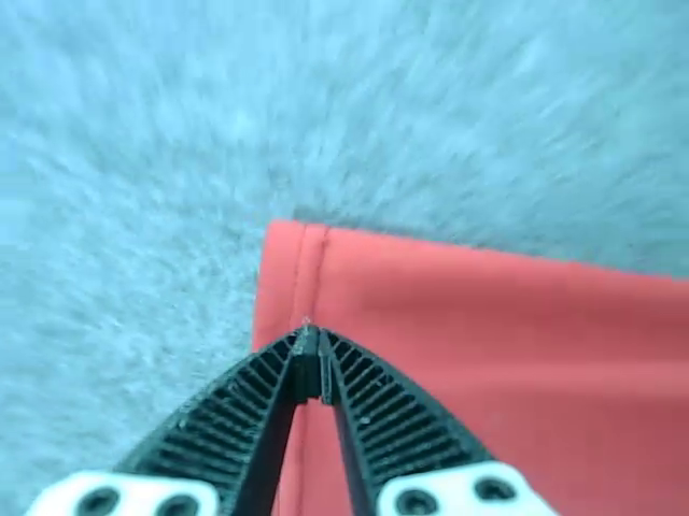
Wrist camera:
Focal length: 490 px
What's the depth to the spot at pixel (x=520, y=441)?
0.144 m

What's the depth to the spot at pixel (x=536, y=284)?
0.136 m

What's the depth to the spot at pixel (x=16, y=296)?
0.173 m

